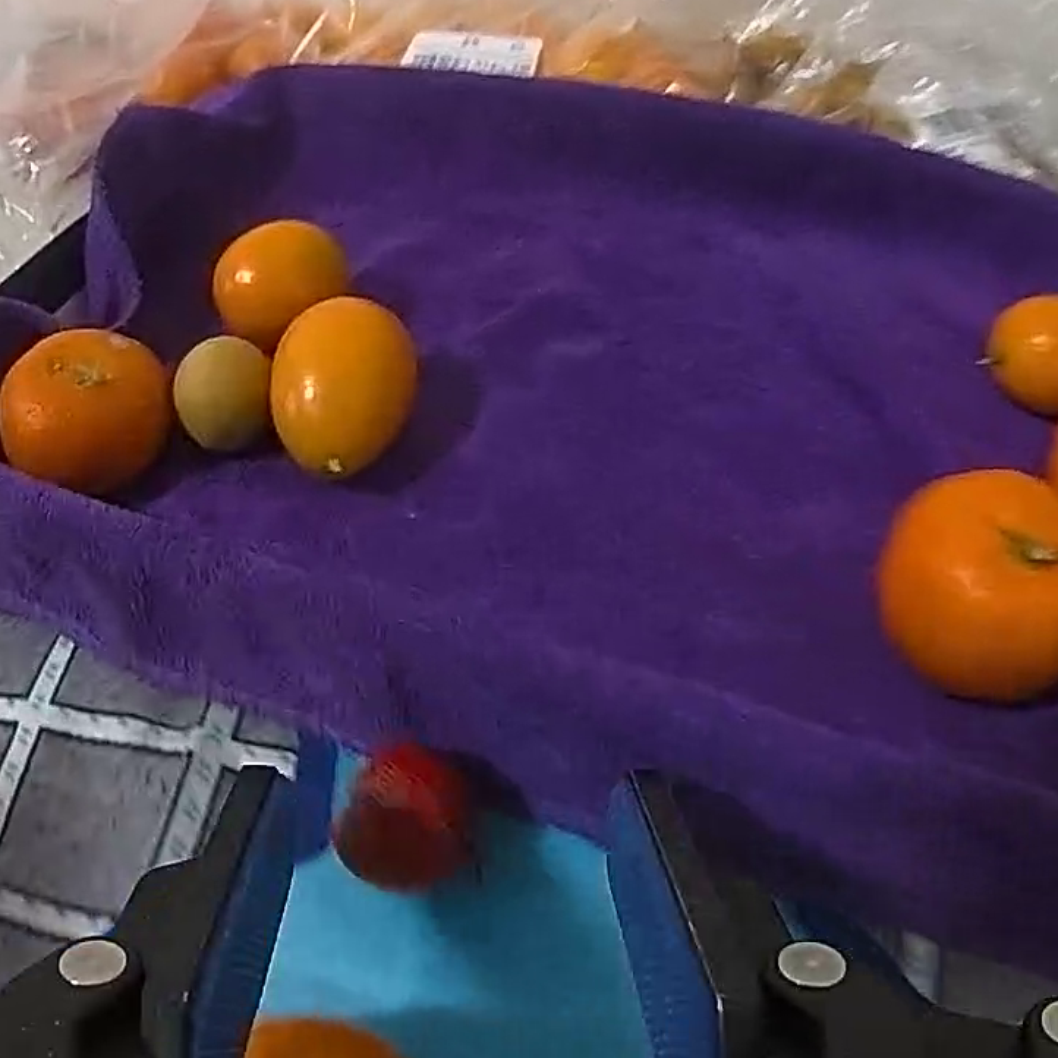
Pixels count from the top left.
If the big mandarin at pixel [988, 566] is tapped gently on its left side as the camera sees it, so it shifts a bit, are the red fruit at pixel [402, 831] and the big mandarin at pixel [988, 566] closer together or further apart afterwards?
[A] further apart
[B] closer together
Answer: A
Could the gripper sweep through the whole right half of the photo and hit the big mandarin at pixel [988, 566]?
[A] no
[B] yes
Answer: B
